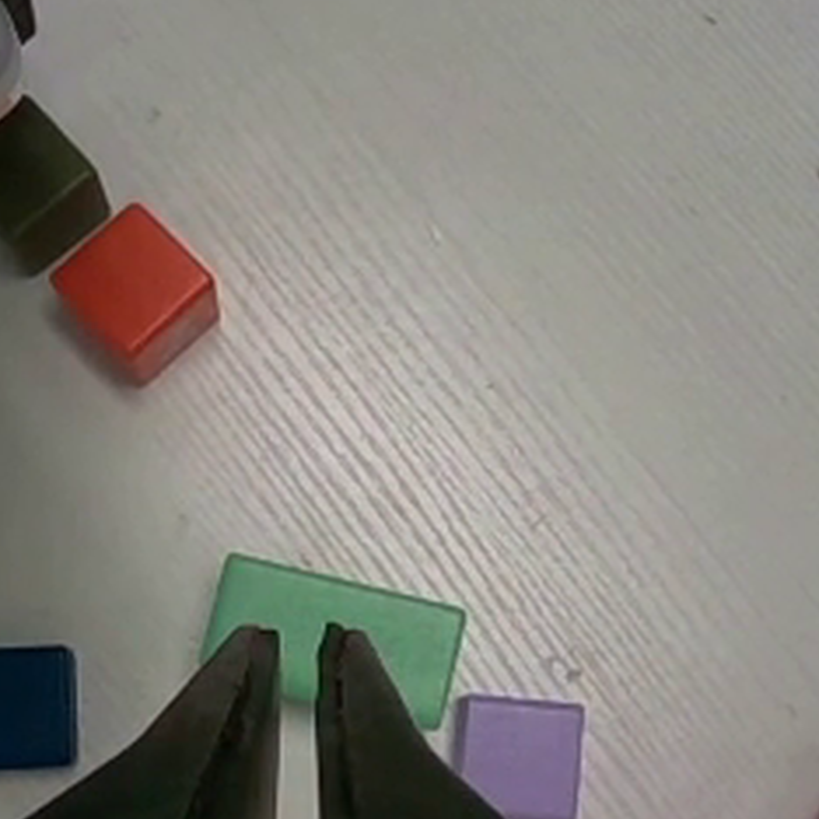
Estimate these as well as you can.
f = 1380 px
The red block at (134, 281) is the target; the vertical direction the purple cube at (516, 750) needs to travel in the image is up.
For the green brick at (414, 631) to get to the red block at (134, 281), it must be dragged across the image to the left.
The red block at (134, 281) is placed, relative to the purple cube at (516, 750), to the left in this shot.
